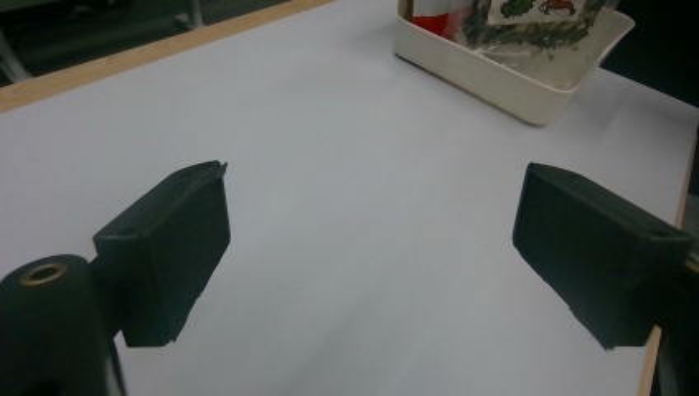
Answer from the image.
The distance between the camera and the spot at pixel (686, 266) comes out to seven centimetres.
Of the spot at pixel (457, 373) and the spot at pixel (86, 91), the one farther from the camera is the spot at pixel (86, 91).
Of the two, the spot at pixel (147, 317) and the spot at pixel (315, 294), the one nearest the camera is the spot at pixel (147, 317).
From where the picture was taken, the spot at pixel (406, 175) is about thirty-two centimetres away.
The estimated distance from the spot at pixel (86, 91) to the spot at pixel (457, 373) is forty centimetres.
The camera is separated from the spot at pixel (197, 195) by eight centimetres.
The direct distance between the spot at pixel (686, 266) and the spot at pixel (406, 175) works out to twenty-five centimetres.
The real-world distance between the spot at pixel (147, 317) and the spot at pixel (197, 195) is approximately three centimetres.
